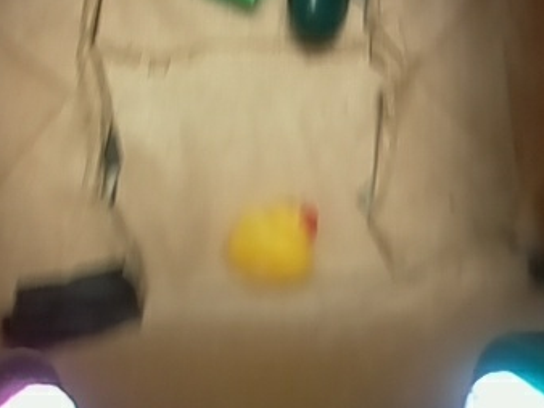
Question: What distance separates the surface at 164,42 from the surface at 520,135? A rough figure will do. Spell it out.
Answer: one hundred forty-four millimetres

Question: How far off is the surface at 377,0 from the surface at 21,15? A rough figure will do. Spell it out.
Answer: one hundred thirty-six millimetres

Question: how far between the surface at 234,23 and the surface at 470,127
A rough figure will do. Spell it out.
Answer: one hundred two millimetres

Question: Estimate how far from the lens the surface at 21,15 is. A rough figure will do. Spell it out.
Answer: one hundred ninety-four millimetres

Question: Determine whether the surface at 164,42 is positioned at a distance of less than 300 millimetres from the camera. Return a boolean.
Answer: true

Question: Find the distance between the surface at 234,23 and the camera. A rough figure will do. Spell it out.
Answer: two hundred four millimetres

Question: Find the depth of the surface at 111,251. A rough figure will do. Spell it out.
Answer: two hundred three millimetres

